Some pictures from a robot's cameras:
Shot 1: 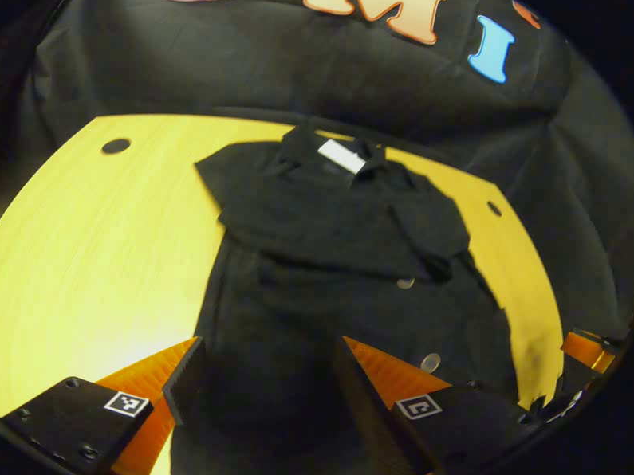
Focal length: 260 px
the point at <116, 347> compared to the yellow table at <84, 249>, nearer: the point at <116, 347>
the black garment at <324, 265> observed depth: 24.1 cm
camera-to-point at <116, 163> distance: 27.4 cm
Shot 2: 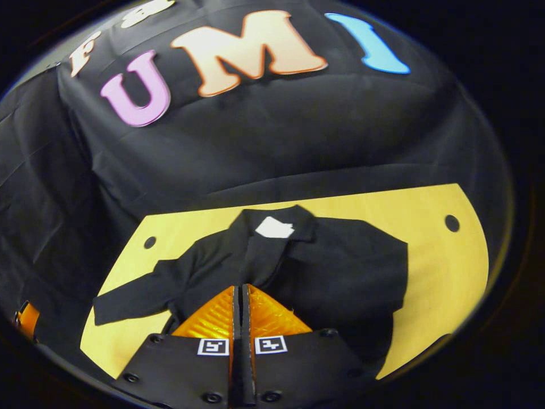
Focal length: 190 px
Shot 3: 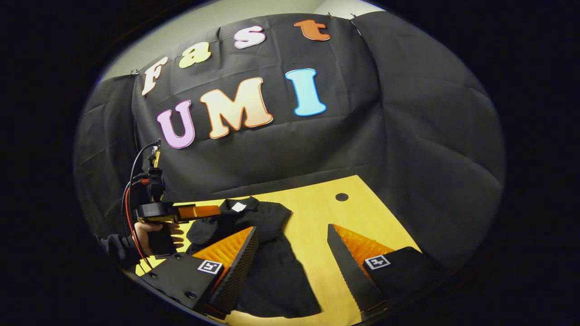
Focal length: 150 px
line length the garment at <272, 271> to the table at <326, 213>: 28.5 cm
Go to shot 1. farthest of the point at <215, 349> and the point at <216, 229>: the point at <216, 229>
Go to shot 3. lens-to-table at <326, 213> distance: 49.0 cm
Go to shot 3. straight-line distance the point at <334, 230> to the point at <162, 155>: 103.2 cm
